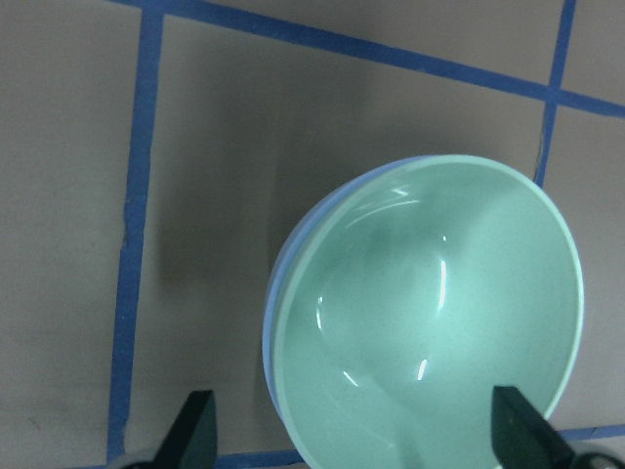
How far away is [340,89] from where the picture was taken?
24.4 centimetres

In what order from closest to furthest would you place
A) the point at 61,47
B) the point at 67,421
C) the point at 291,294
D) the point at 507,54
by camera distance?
the point at 291,294 → the point at 61,47 → the point at 67,421 → the point at 507,54

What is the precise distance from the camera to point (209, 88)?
22.3 centimetres

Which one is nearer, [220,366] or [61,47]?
[61,47]

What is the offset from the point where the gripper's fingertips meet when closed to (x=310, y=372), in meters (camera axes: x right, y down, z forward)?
(-0.015, 0.014, 0.078)

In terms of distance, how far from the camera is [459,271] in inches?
10.05

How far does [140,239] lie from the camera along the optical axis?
0.737 ft

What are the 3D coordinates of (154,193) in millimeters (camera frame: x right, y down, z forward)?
(-79, -21, 223)

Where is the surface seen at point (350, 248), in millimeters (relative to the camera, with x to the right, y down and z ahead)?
(19, 7, 246)

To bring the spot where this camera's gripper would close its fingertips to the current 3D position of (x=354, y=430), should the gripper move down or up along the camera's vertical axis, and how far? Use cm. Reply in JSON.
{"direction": "down", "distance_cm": 3.9}

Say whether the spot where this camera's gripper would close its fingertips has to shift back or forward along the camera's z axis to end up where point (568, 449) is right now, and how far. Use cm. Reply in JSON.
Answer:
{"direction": "back", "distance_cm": 4.9}

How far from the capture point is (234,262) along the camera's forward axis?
24.0 cm

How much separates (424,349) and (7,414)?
218 millimetres

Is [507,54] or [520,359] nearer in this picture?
[520,359]

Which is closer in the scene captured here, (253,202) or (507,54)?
(253,202)

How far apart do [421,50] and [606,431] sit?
0.323 metres

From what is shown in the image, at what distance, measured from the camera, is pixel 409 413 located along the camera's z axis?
24.2 cm

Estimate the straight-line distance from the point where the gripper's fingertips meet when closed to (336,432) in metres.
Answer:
0.068

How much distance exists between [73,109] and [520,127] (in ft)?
0.823

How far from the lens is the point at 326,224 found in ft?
0.544

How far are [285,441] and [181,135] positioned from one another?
0.602 ft

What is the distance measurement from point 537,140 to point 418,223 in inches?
4.34

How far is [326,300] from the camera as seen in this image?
0.249 meters

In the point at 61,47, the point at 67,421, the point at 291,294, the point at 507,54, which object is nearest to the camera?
the point at 291,294

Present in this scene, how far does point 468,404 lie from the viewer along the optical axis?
0.780 ft

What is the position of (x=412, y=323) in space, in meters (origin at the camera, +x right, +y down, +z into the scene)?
(0.057, 0.051, 0.265)

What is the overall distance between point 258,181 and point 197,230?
0.040m
